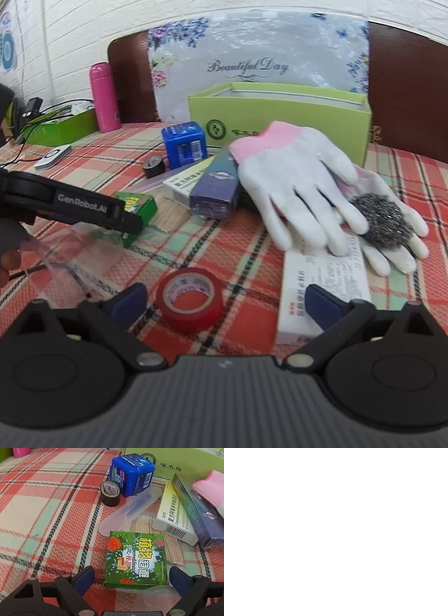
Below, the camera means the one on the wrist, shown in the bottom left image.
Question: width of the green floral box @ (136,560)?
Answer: about 6.1 cm

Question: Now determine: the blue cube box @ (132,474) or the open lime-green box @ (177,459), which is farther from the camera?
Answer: the open lime-green box

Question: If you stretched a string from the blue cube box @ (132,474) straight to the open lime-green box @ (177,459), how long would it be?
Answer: about 12.2 cm

